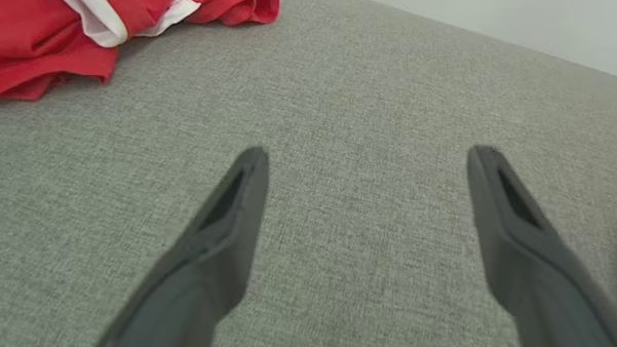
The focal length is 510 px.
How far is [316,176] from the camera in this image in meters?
0.228

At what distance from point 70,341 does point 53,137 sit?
94 millimetres

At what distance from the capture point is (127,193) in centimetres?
20.9

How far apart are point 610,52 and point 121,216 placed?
575 mm

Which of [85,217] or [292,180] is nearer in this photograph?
[85,217]

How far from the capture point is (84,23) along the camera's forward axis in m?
0.253

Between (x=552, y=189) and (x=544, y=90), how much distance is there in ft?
0.378

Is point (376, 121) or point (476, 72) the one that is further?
point (476, 72)

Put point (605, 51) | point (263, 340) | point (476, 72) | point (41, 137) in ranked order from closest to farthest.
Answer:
point (263, 340), point (41, 137), point (476, 72), point (605, 51)

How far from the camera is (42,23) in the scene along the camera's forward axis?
239 mm

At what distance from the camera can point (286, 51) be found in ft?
0.993

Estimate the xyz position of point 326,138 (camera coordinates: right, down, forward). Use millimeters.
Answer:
(9, -18, 247)

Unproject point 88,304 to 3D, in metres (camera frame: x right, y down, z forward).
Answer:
(-0.072, 0.042, 0.178)

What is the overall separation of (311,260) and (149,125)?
0.099 m

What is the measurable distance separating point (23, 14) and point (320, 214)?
0.168 meters

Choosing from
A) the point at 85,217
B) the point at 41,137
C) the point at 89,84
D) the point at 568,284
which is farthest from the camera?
the point at 89,84

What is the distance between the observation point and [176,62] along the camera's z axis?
0.276m

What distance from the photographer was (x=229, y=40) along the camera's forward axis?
0.989ft

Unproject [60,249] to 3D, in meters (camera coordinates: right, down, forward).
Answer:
(-0.087, 0.026, 0.190)

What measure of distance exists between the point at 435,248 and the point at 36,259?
14.8 centimetres

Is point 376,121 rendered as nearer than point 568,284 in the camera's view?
No

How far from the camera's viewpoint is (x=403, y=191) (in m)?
0.229

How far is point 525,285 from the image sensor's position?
7.6 centimetres
